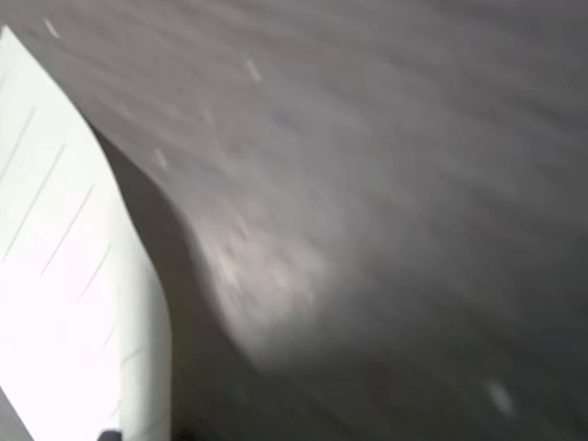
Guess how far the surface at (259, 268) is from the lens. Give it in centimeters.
It's roughly 8.1 centimeters from the lens.
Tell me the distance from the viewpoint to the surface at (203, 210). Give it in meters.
It's 0.082 meters away.
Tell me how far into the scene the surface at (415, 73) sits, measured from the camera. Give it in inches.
Looks like 2.6 inches.
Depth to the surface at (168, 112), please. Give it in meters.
Looks like 0.079 meters.
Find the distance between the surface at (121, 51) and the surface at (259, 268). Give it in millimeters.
Approximately 39 millimeters.
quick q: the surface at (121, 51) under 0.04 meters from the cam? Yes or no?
No.
